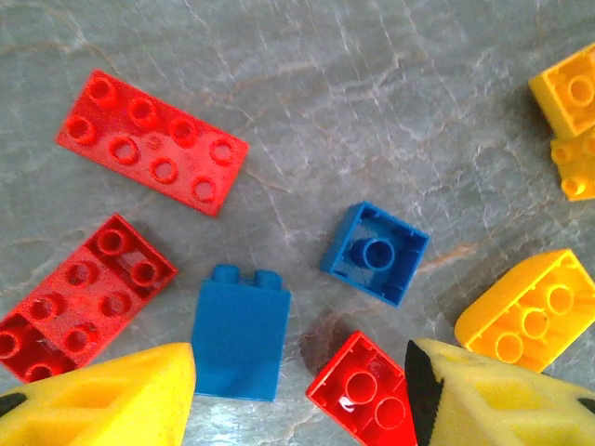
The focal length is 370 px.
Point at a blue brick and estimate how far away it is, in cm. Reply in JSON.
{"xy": [240, 322], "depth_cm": 12.5}
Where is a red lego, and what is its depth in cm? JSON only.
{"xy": [116, 125], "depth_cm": 13.4}
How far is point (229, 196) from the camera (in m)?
0.158
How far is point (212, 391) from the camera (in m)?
0.123
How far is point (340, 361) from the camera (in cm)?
14.8
